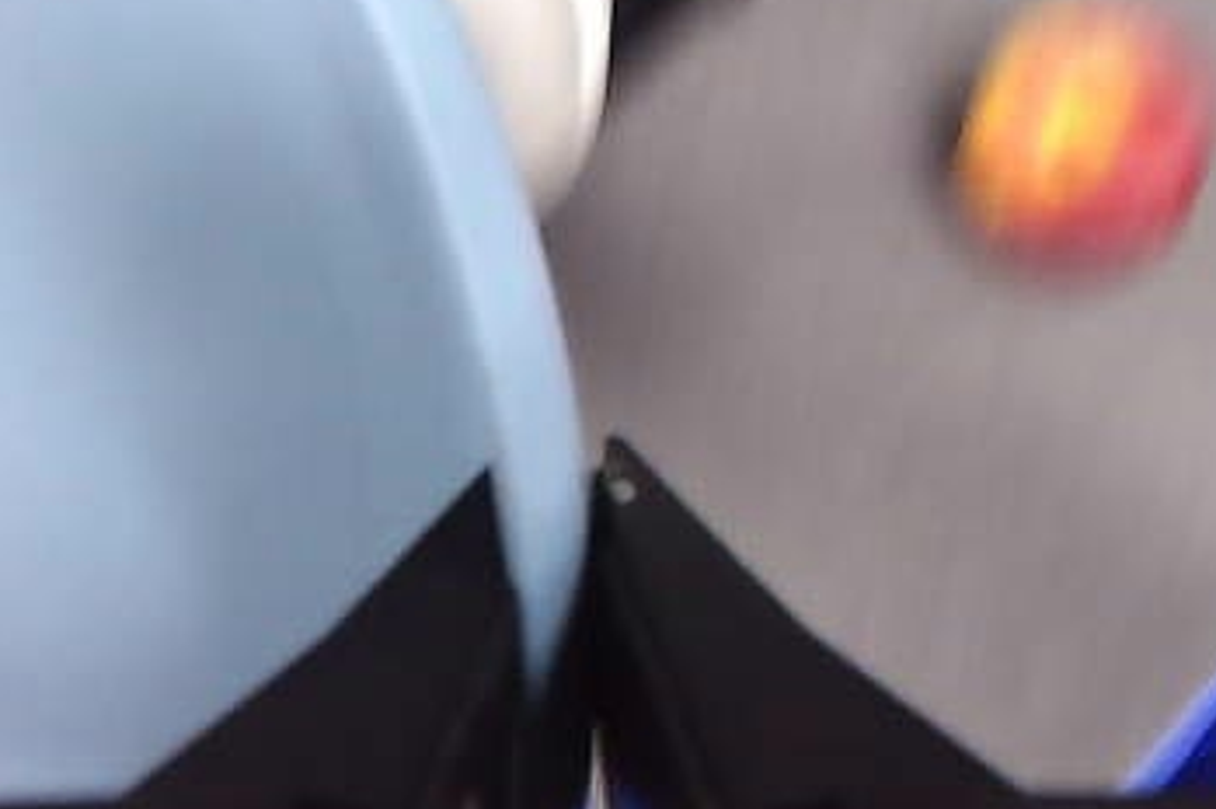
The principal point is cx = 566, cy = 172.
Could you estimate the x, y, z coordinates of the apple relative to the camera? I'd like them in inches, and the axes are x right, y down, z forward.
(6.0, -0.5, 18.1)
